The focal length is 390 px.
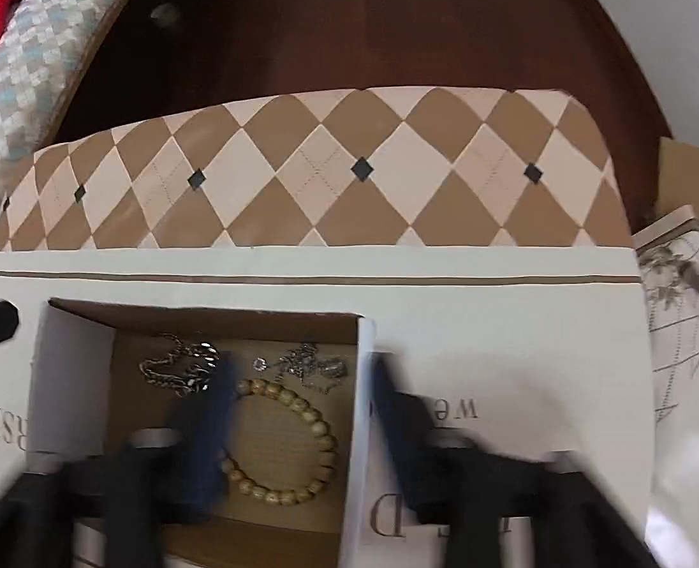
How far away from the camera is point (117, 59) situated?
95.1cm

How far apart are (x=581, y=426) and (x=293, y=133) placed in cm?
27.5

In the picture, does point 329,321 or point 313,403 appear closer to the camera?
point 329,321

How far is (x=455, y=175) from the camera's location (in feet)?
0.814

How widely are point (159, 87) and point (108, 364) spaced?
95.6cm

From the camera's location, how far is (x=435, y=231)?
23.9 cm

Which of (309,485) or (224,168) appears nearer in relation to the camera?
(309,485)

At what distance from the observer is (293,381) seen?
22.0 centimetres

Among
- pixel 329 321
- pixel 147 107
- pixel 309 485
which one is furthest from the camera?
pixel 147 107

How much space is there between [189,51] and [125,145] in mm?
878

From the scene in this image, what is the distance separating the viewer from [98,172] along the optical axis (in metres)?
0.276

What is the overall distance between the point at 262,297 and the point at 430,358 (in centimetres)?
10.6

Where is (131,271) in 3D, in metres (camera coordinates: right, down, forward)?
(-0.154, -0.007, 0.249)

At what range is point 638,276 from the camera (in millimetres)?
220

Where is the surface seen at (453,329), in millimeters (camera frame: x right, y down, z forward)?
(61, 27, 223)

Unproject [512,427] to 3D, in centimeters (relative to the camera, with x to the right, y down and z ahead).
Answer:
(9.6, 8.3, 20.4)

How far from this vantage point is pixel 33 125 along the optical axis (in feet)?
1.182

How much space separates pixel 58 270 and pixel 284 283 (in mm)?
194

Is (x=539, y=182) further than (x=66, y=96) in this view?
No

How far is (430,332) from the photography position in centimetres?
22.3

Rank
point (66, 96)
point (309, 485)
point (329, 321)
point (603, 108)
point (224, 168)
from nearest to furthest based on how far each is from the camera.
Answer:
point (329, 321) < point (309, 485) < point (224, 168) < point (66, 96) < point (603, 108)

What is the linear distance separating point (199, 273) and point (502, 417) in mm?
208

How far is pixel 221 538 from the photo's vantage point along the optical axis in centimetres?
16.8
